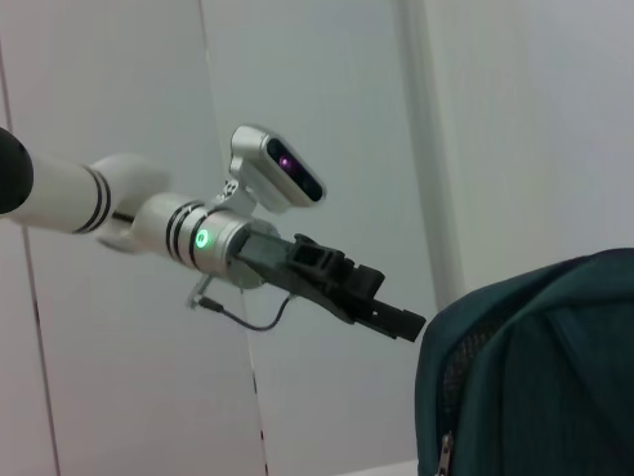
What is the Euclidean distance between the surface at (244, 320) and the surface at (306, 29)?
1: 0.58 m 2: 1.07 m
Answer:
1: 0.58 m
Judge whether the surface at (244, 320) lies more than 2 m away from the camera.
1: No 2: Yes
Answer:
1: No
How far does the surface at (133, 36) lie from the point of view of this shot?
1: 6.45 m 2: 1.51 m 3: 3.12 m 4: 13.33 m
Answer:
2: 1.51 m
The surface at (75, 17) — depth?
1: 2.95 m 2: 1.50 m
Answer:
2: 1.50 m
